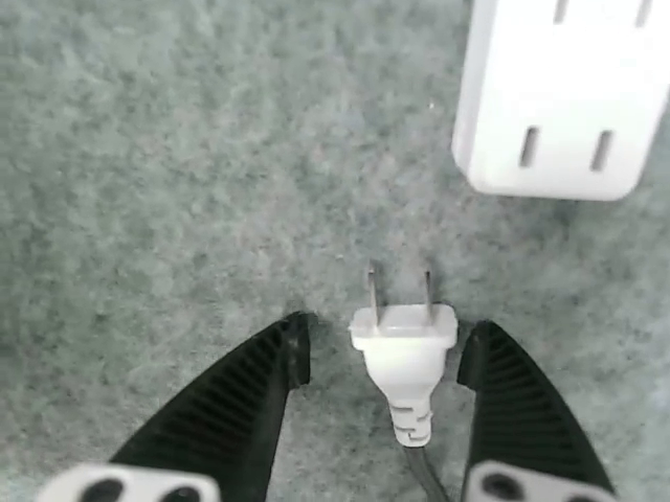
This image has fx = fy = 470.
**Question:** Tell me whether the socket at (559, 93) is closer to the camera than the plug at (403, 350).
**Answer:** Yes

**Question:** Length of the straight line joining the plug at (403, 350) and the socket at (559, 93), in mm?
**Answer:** 72

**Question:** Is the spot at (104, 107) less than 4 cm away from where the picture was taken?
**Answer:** No

